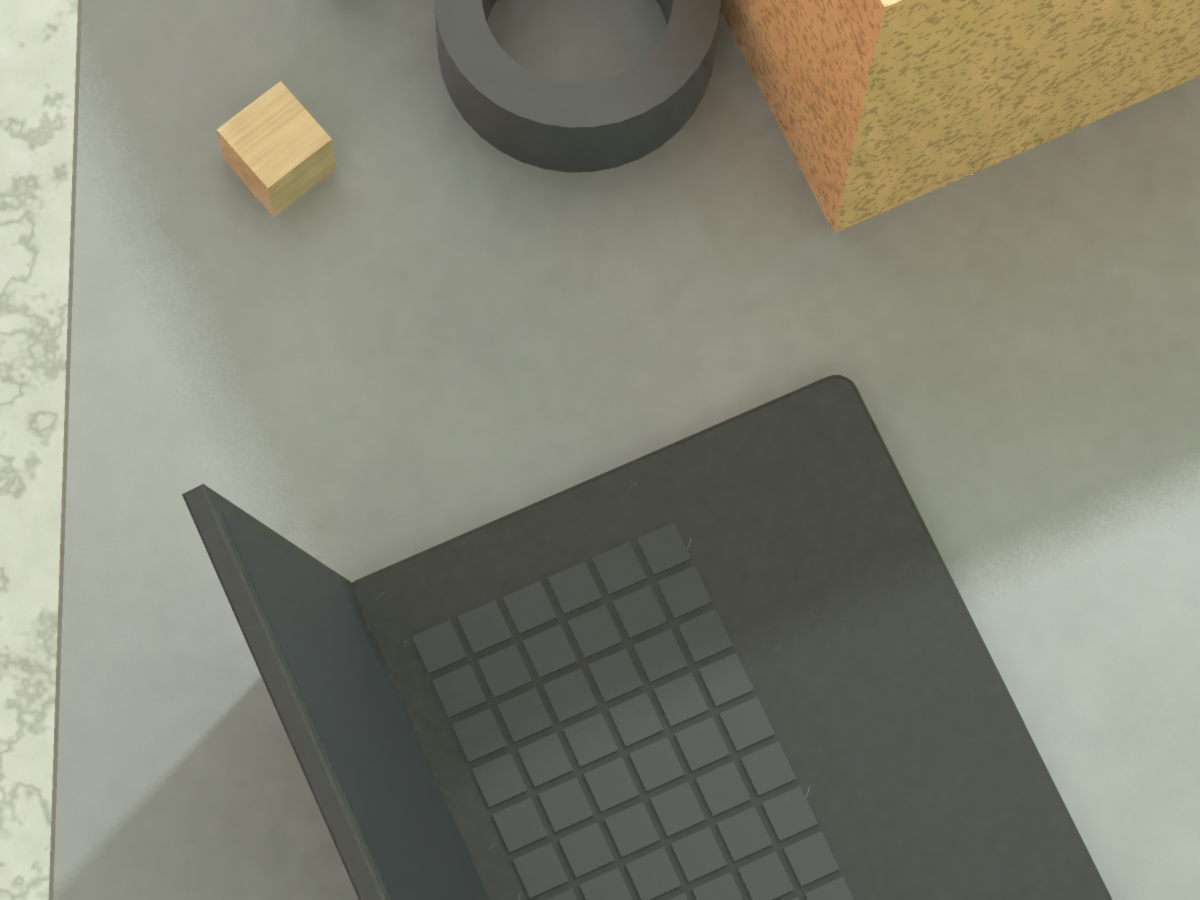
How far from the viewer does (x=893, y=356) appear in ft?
4.51

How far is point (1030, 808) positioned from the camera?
4.300ft

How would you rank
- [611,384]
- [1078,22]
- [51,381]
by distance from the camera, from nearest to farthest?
[1078,22] < [611,384] < [51,381]

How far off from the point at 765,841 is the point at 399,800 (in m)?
0.17

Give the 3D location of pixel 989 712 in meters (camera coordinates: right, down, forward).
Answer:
(0.149, 0.101, 1.321)

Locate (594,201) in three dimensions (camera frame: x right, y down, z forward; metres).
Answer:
(-0.002, -0.100, 1.393)

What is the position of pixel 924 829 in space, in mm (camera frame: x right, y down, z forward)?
(123, 144, 1308)

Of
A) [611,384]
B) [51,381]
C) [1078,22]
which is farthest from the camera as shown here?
[51,381]

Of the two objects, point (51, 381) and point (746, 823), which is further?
point (51, 381)

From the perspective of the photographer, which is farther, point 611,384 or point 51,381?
point 51,381

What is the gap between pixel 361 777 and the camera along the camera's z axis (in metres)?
1.16

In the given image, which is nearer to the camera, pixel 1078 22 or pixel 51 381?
pixel 1078 22

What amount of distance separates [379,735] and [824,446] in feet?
0.75

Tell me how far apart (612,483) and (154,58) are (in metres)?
0.26

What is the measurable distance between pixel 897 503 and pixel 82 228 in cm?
34.5

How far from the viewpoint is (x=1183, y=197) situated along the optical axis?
4.582 ft

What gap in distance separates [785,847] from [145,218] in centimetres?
36.1

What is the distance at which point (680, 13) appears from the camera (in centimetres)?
136.5

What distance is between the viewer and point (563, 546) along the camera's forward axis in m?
1.34

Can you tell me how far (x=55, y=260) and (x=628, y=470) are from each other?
0.98m

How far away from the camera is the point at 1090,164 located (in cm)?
140.0

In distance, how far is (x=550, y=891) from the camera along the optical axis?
1299mm

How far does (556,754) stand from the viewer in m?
1.31
